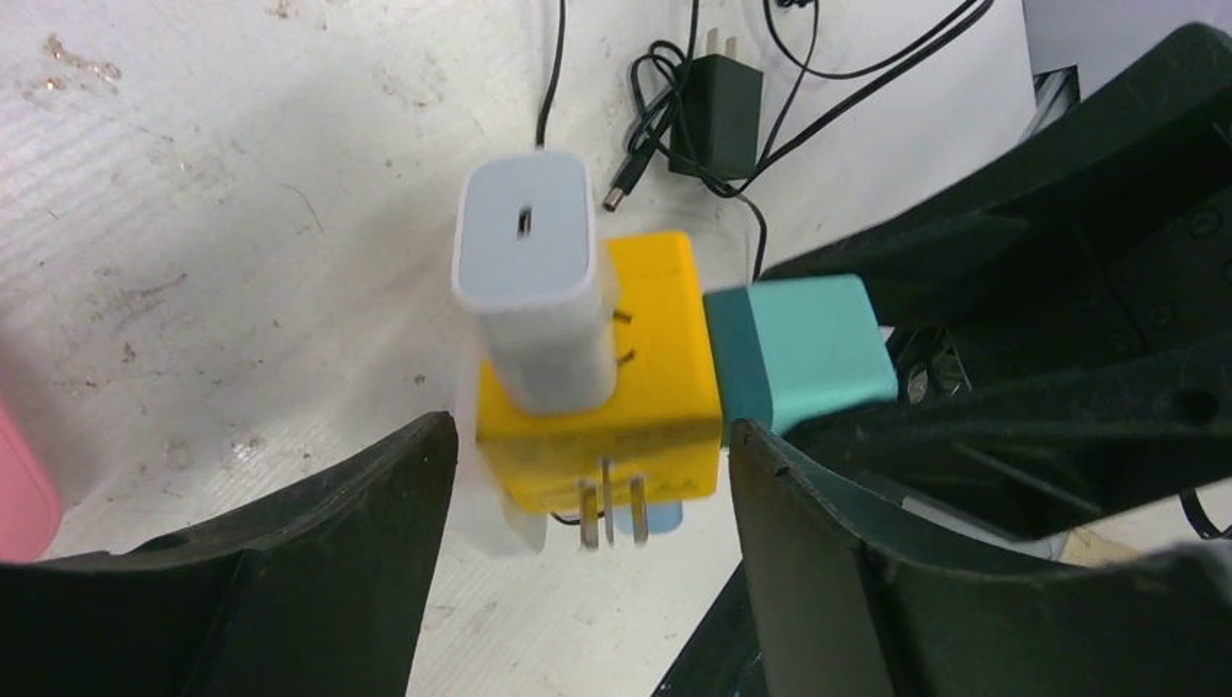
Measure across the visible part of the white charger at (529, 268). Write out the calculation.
Real span ≈ 5.7 cm
Edges: (500, 158), (569, 412)
Span in pixels = √((569 − 500)² + (412 − 158)²) = 263 px
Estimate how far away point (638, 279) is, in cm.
16.6
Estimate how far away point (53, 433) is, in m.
0.17
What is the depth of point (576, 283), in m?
0.11
